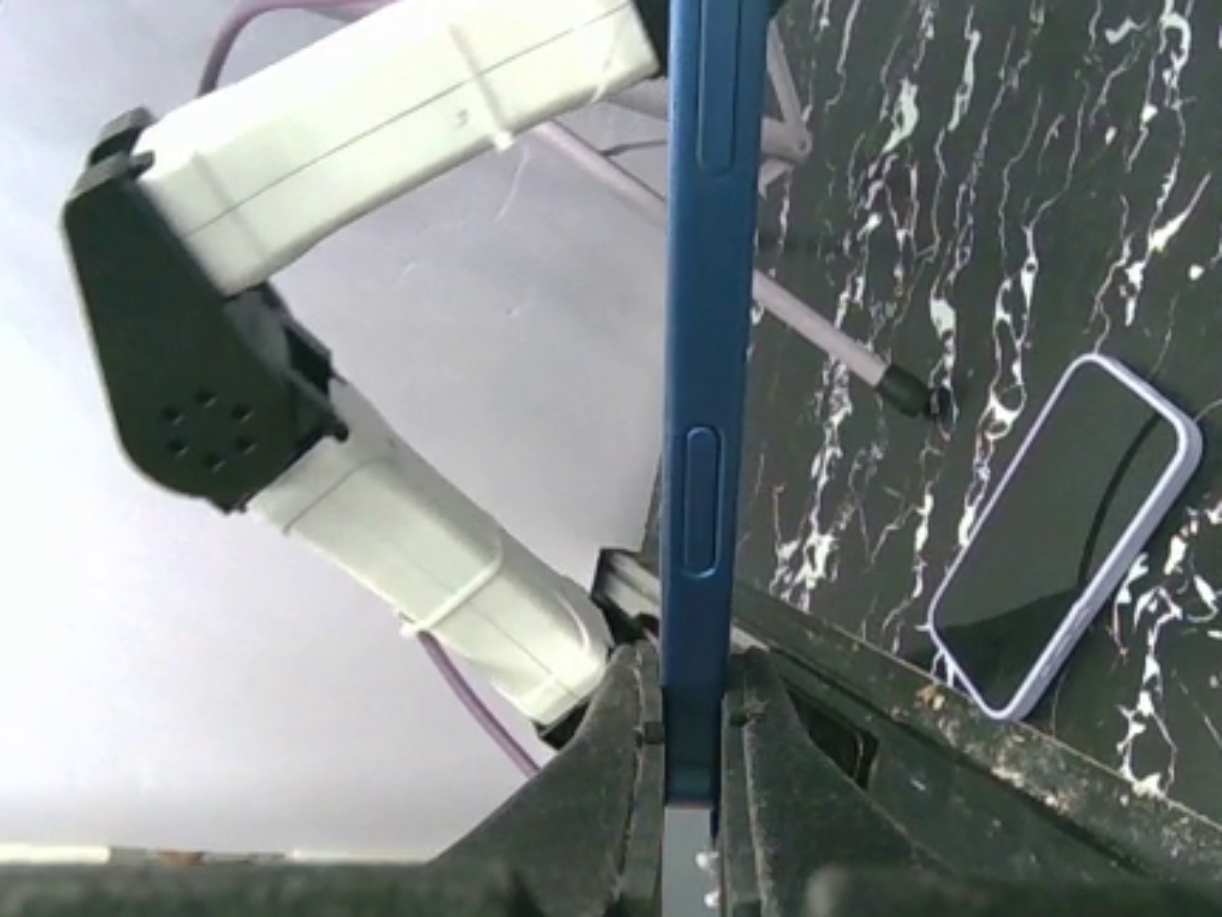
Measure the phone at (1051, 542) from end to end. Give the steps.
True span ≈ 15.4 cm
Edges: (959, 686), (1151, 388)
Span in the image = √((1151 - 959)² + (686 - 388)²) = 354 px
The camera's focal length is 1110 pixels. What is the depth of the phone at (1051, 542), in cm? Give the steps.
Depth = focal length · true span / span in the image = 1110 · 15.4 / 354 = 48.3 cm
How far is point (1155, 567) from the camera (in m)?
0.426
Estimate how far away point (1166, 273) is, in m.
0.443
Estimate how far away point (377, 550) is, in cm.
48.3
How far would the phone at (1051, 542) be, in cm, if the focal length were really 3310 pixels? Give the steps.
Depth = focal length · true span / span in the image = 3310 · 15.4 / 354 = 144.0 cm
